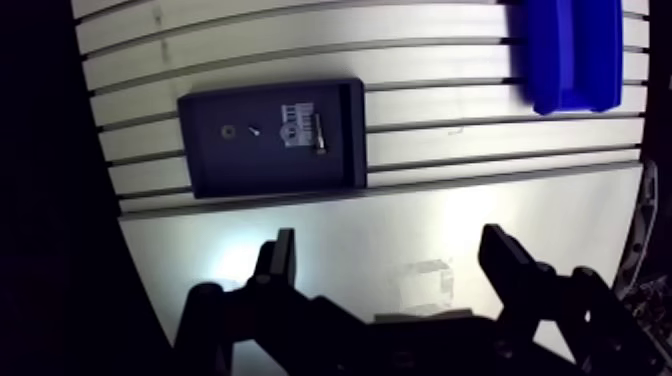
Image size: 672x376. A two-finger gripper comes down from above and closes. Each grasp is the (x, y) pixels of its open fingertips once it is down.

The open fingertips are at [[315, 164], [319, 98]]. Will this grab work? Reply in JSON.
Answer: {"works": true}

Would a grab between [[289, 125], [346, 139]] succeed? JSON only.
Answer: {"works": false, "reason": "blocked"}

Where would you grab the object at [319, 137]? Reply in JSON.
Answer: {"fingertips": [[304, 135], [333, 129]]}

